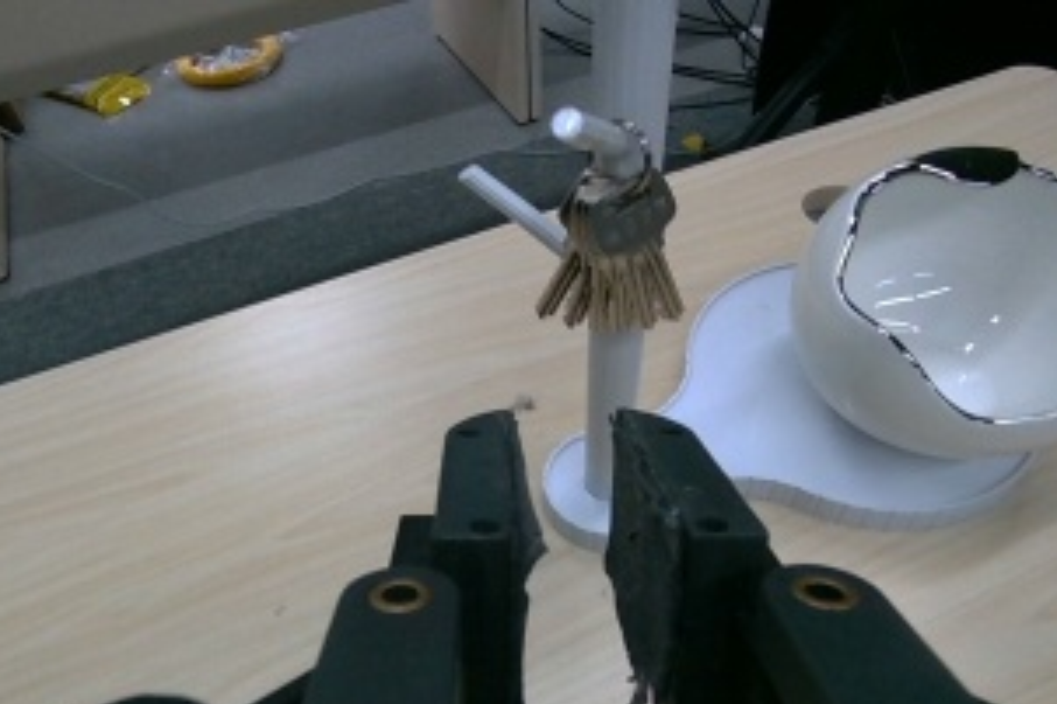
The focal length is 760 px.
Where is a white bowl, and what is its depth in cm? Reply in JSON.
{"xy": [981, 292], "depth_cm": 35.5}
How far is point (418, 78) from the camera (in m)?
2.00
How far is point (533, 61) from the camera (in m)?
1.74
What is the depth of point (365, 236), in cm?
158.9
